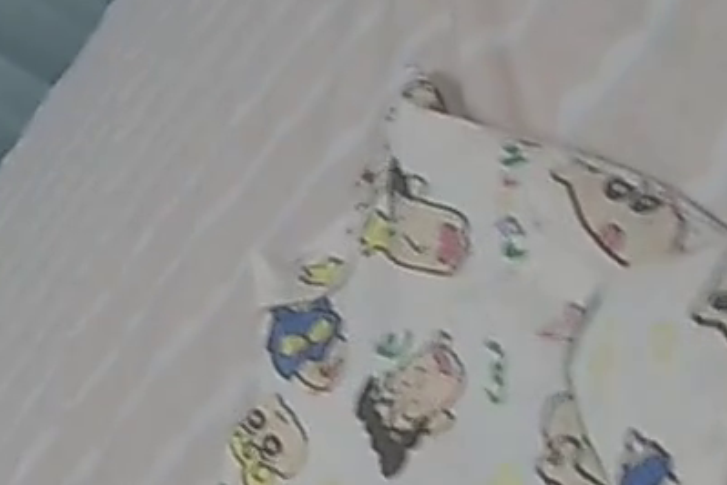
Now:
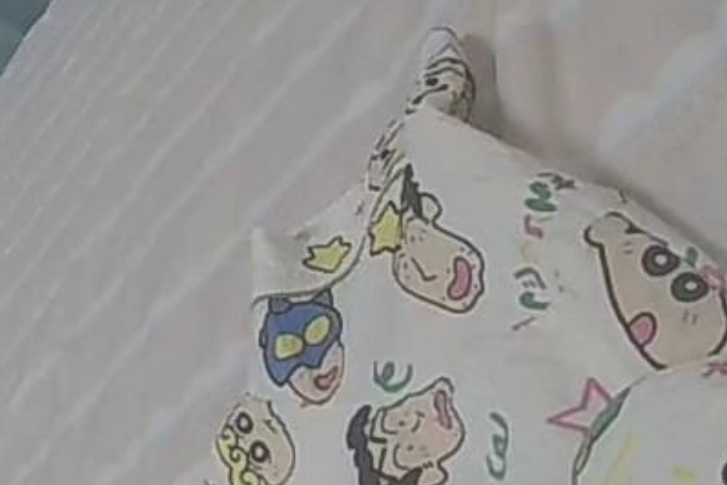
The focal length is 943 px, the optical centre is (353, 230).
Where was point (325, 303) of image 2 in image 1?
[324, 308]
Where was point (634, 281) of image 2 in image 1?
[599, 204]
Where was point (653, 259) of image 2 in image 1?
[612, 188]
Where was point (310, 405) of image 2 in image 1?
[318, 393]
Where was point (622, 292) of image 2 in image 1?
[589, 213]
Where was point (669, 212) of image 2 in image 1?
[621, 162]
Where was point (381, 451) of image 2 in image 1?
[390, 410]
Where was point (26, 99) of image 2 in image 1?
[5, 218]
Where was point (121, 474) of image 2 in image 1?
out of view
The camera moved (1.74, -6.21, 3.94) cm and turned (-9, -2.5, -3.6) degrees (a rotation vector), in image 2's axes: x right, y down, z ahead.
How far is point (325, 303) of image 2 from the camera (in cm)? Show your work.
In image 1: (324, 308)
Lens distortion: small
Without the rotation = (324, 308) rotated by (9, 2.5, 3.6) degrees = (365, 159)
Disparity in y = 159 − 303 = -144 px
Pixels from centre = 159 − 230 = -71 px
Depth = (focal length × move down − pixels from centre × move ahead) / disparity = (943 × (-6.21) − (-71) × 3.94) / (-144) = (-5856.03 − (-279.74)) / (-144) = -5576.29 / (-144) = 38.7 cm
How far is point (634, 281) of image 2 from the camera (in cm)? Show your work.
In image 1: (599, 204)
Lens distortion: too large to triangulate
Depth ≈ 25.1 cm
